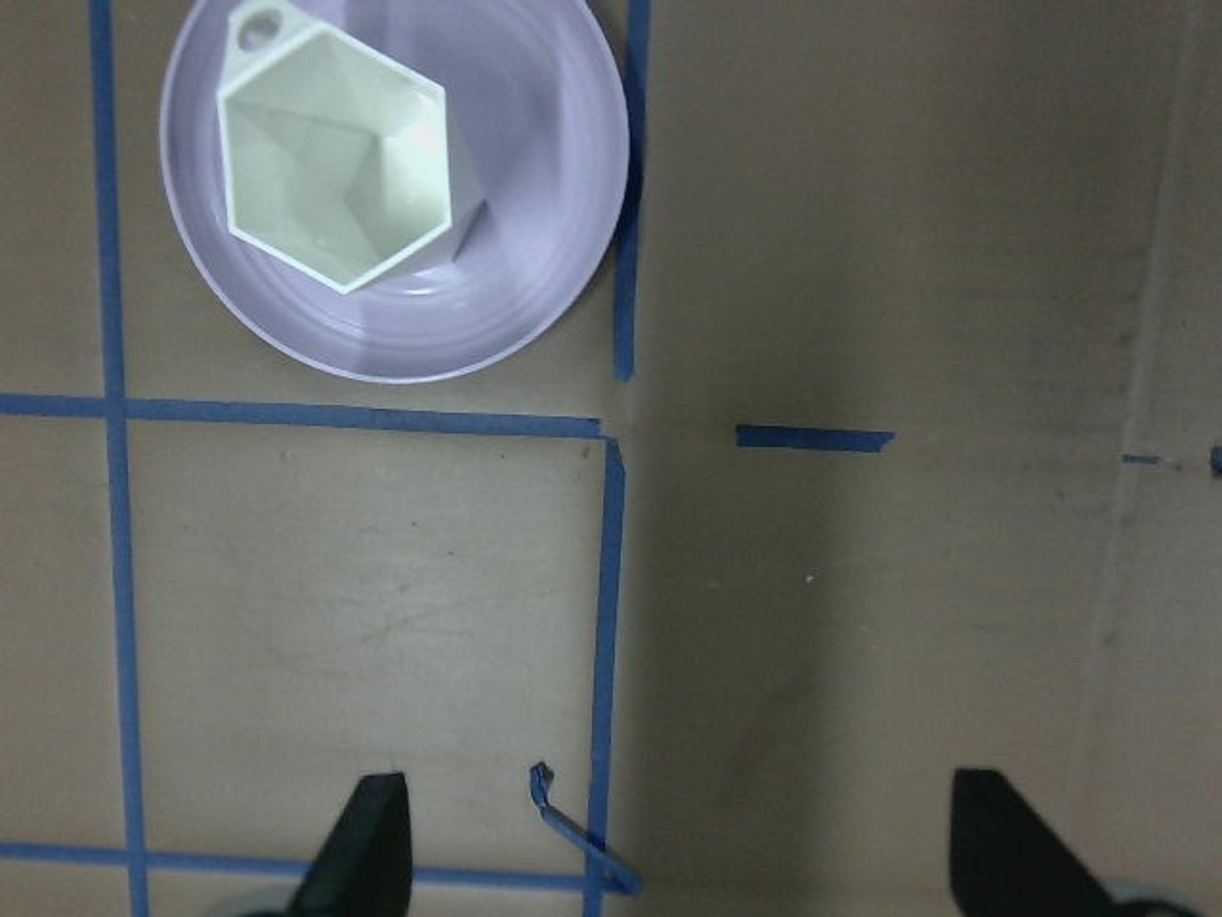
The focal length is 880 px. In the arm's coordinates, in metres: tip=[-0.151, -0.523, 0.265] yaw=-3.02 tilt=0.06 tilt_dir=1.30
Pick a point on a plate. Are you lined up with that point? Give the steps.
Plate: pixel (527, 75)
Where the gripper would land: (655, 489)
Error right in the image ≈ -0.056 m
Error up in the image ≈ 0.186 m
Image right, in the arm's axes = (cos(yaw), sin(yaw)) = (cos(-3.02), sin(-3.02)) = (-0.993, -0.121)
Image up, in the arm's axes = (-sin(yaw), cos(yaw)) = (0.121, -0.993)
Move = error right × image right + error up × image up = -0.056 × (-0.993, -0.121) + 0.186 × (0.121, -0.993) = (0.078, -0.178) m
New position = tip + move = (-0.151, -0.523) + (0.078, -0.178) = (-0.073, -0.701) m
Distance to move = √(0.078² + (-0.178)²) = 0.194 m
Lined up (within 0.02 m)? 0.194 ≥ 0.02, so no
